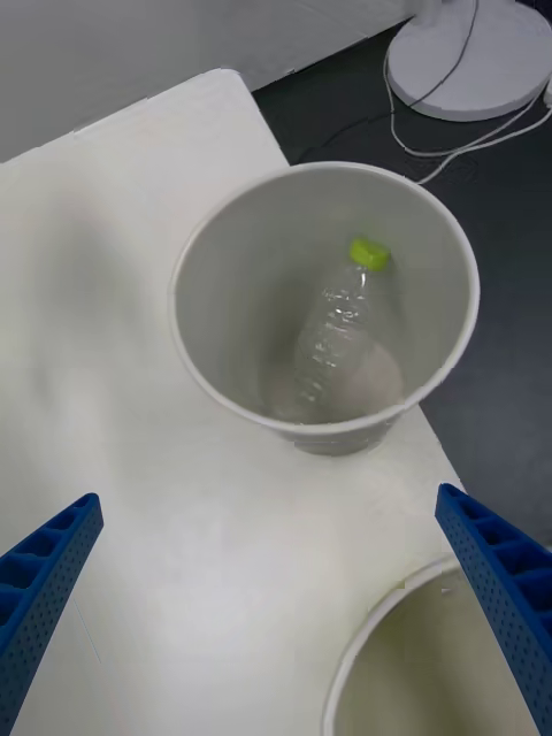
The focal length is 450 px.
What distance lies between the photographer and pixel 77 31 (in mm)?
1339

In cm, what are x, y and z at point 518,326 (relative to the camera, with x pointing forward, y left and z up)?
(128.3, -70.6, 13.0)

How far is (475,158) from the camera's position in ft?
5.04

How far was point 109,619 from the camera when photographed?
0.47m

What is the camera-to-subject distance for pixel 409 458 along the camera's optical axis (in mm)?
482

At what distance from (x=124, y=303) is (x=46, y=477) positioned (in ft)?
0.80

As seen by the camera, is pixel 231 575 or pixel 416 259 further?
pixel 231 575

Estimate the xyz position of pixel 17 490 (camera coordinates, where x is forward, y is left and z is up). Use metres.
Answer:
(0.535, 0.302, -0.142)

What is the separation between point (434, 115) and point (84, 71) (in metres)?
1.22

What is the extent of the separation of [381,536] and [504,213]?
1348mm

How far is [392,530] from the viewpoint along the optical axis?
459mm

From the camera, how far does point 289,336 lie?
1.657 feet

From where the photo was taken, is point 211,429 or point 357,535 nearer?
point 357,535

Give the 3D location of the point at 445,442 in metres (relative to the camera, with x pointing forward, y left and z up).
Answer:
(1.190, -0.460, -0.186)

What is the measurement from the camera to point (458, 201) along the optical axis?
147.9cm

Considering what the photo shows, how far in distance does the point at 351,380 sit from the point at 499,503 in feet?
2.76

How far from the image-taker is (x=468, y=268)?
0.969 feet

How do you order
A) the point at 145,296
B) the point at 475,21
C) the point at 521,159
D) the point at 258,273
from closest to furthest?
the point at 258,273 → the point at 145,296 → the point at 521,159 → the point at 475,21

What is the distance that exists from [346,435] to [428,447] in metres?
0.22

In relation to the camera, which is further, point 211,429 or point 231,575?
point 211,429

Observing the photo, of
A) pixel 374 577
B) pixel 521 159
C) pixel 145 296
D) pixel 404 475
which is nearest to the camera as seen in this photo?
pixel 374 577

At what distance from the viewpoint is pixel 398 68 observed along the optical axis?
5.535 ft

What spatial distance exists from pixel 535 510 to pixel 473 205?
3.138ft
